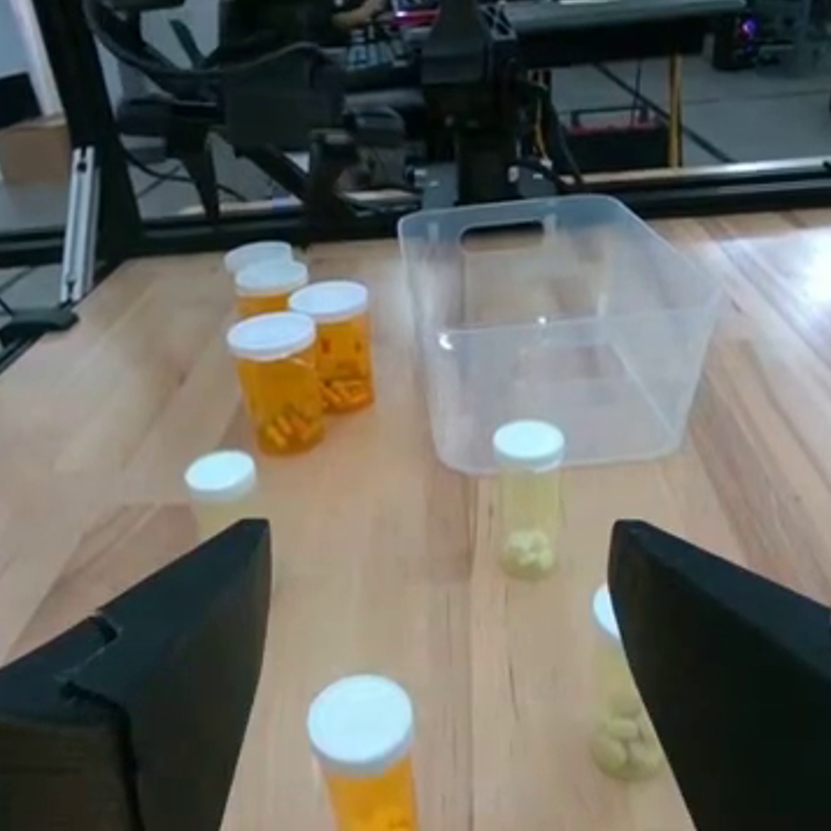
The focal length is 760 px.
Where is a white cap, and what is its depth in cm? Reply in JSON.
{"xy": [361, 718], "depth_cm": 17.6}
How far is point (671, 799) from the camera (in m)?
0.214
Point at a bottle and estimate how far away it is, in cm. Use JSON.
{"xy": [527, 438], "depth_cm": 28.1}
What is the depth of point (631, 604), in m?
0.098
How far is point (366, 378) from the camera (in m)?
0.429
